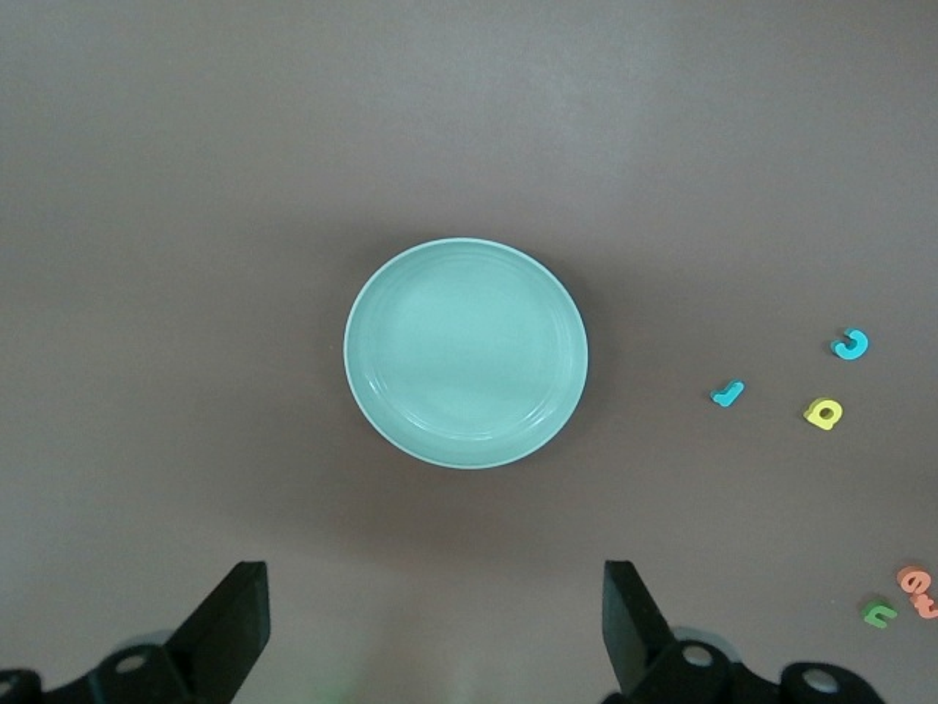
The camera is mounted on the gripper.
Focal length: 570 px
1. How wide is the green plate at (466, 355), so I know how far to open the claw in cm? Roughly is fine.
19 cm
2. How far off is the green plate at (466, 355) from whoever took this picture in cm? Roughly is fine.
48 cm
